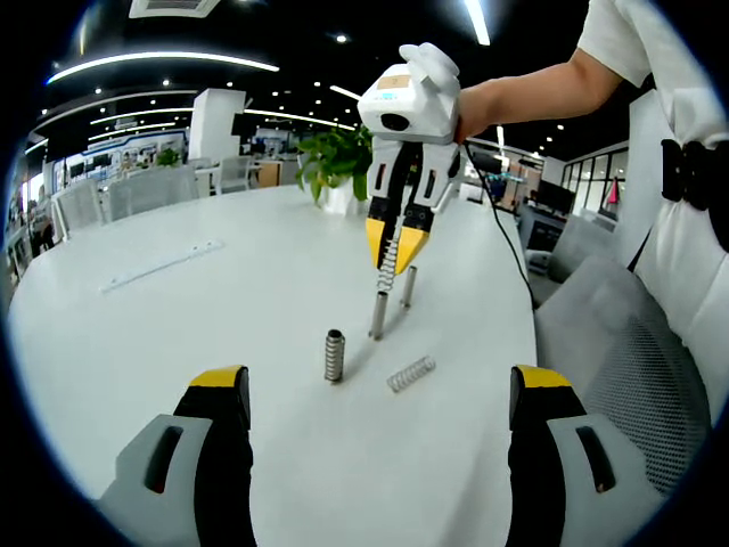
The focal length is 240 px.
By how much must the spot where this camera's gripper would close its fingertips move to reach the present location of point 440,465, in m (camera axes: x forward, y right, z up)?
(0.017, 0.046, -0.093)

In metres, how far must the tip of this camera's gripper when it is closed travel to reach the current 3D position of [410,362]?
0.132

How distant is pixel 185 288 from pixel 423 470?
1.215 ft

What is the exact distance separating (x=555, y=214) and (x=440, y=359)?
337.6 centimetres

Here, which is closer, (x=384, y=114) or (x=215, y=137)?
(x=384, y=114)

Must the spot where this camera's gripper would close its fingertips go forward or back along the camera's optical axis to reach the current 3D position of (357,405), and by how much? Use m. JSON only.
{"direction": "forward", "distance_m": 0.066}

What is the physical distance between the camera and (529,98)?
17.8cm

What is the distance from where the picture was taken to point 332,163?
24.83 inches

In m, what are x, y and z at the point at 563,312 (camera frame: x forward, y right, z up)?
(0.278, 0.284, -0.069)

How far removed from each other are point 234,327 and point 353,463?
0.195 metres

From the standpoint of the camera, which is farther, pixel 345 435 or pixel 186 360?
pixel 186 360

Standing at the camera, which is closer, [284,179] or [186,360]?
[186,360]

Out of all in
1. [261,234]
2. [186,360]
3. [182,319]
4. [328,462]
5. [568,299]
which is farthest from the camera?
[261,234]

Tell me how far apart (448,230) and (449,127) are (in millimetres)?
615

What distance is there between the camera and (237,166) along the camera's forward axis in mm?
2560

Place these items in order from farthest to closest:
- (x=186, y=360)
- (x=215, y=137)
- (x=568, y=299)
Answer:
(x=215, y=137) → (x=568, y=299) → (x=186, y=360)

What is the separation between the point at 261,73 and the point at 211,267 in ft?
18.899

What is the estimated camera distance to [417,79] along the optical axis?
0.132 metres

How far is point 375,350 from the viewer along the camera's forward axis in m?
0.247

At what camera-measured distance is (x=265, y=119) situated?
16.768 ft

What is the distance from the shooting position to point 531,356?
0.831 feet

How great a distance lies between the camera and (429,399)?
0.637 feet

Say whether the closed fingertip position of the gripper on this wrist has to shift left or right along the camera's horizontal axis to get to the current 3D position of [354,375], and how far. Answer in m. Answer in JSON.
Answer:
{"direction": "left", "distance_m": 0.022}

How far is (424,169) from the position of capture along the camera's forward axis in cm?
19.8

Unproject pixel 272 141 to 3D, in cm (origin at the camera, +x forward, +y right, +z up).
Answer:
(544.9, -273.8, 336.1)

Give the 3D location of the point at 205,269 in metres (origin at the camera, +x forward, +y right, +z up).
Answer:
(0.336, -0.286, -0.004)

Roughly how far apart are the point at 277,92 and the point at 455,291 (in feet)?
21.630
